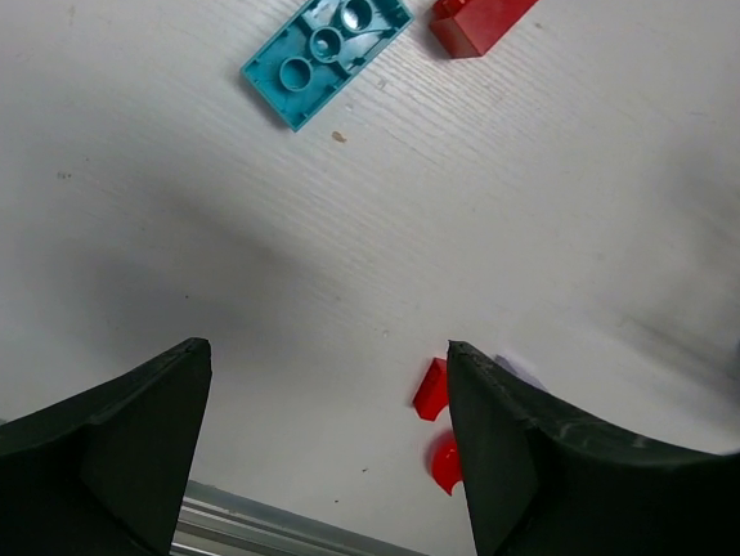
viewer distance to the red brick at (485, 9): 195 mm
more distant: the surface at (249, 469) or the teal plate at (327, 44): the surface at (249, 469)
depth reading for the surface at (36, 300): 228 mm
